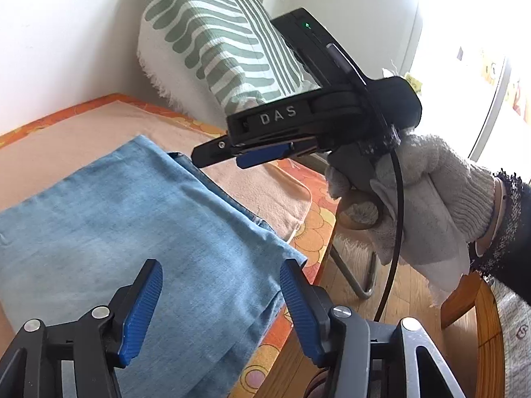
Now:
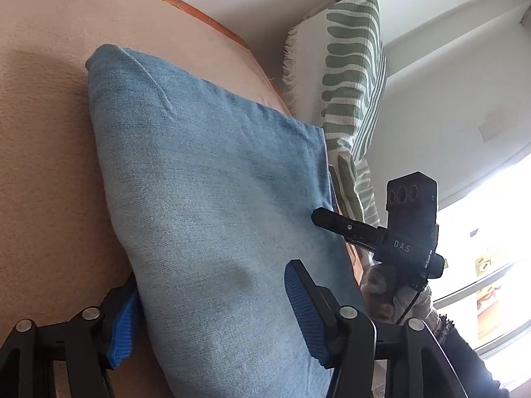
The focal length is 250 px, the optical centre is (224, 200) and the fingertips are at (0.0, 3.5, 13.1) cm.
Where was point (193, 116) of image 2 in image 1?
[16, 233]
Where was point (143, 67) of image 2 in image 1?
out of view
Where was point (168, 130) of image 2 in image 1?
[5, 255]
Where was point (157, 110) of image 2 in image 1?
out of view
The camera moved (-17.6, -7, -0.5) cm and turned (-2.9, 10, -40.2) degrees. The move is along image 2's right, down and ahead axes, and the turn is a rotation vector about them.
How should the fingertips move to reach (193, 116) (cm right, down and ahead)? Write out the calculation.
Same point in image 1: (16, 233)
Lens distortion: too large to triangulate
Estimated depth ≈ 14.0 cm
Right of the camera ≈ -1.8 cm
Down from the camera ≈ -4.9 cm
Offset = (right, down, depth) − fingertips = (-1.8, -4.9, 14.0) − (0.0, 3.5, 13.1) = (-1.8, -8.4, 0.9) cm
Would the fingertips close on that exact spot? no
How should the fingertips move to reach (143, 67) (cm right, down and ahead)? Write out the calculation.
Same point in image 1: out of view, so can't triangulate
Estimated depth ≈ 12.4 cm
Right of the camera ≈ -4.6 cm
Down from the camera ≈ -7.6 cm
Offset = (right, down, depth) − fingertips = (-4.6, -7.6, 12.4) − (0.0, 3.5, 13.1) = (-4.6, -11.1, -0.7) cm
Would the fingertips close on that exact spot? no
